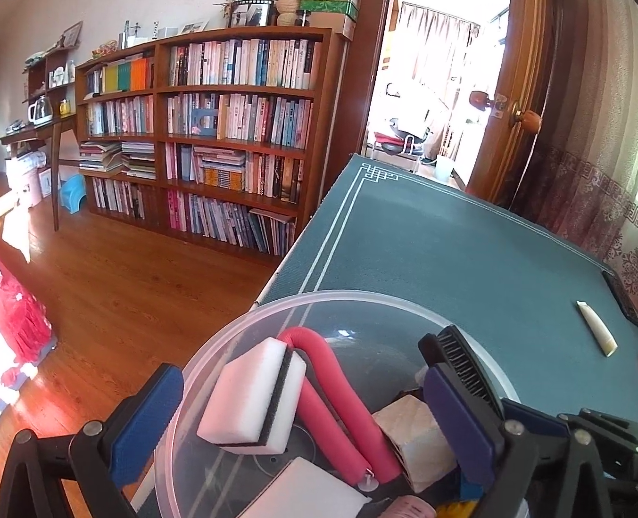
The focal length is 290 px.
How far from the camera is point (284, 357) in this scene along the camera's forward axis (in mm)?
139

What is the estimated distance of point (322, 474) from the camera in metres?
0.11

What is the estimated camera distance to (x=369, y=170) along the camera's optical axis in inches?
20.54

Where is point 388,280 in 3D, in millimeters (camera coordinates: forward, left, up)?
(278, -68, -20)

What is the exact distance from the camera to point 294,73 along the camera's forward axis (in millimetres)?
936

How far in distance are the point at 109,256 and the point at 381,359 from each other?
1538 mm

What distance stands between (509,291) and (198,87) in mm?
1283

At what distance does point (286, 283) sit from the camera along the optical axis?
0.25 meters

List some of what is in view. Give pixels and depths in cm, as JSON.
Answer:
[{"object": "teal table", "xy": [451, 253], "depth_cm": 33.9}]

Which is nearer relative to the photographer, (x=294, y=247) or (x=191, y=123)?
(x=294, y=247)

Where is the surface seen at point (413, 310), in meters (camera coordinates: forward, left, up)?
(0.202, -0.070, -0.037)

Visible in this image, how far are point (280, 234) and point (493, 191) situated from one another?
0.92 m

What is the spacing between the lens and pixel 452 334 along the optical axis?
15.3 centimetres

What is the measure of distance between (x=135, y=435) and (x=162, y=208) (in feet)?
5.24

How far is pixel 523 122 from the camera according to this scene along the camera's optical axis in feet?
1.53

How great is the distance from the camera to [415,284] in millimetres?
281

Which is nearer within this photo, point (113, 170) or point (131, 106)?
point (131, 106)

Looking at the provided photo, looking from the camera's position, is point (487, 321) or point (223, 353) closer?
point (223, 353)
